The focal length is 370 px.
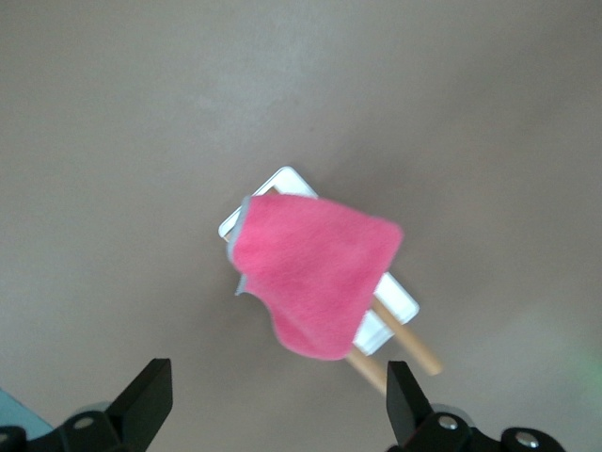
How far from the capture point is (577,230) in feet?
1.486

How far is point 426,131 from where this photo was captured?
0.406 metres

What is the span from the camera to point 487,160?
0.421 meters

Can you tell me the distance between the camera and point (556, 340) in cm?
48.1

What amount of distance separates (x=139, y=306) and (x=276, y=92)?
0.914ft

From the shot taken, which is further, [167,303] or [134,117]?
[167,303]

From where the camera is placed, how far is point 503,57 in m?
0.400

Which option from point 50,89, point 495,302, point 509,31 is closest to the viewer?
point 50,89

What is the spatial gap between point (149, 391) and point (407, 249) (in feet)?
1.159

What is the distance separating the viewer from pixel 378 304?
12.91 inches

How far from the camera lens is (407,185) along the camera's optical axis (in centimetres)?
41.6

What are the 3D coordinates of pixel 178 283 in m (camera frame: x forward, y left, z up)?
(0.408, 0.141, -0.060)

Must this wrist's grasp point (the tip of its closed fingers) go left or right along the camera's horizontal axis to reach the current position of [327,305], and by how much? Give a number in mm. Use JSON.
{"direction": "right", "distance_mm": 29}

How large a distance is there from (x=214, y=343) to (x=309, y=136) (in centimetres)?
26.1

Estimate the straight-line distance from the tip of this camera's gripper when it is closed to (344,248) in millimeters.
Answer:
141

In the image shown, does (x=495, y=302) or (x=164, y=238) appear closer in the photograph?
(x=164, y=238)

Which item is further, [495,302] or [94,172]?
[495,302]

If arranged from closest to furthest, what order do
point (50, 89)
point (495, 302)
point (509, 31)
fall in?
point (50, 89), point (509, 31), point (495, 302)

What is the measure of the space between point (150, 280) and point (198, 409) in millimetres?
172

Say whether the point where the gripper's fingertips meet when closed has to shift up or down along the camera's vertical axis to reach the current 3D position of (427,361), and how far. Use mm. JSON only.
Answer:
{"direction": "down", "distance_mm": 61}

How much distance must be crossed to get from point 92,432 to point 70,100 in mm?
364

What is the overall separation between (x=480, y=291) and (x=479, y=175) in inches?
5.69

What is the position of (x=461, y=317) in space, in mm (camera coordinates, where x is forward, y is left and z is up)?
(458, -199, -111)

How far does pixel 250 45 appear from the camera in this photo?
368 millimetres

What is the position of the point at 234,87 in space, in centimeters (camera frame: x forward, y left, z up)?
(37.4, 7.1, 14.7)

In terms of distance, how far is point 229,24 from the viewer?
0.362 metres

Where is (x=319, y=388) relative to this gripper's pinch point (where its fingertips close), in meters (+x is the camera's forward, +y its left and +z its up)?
(0.291, -0.030, -0.136)
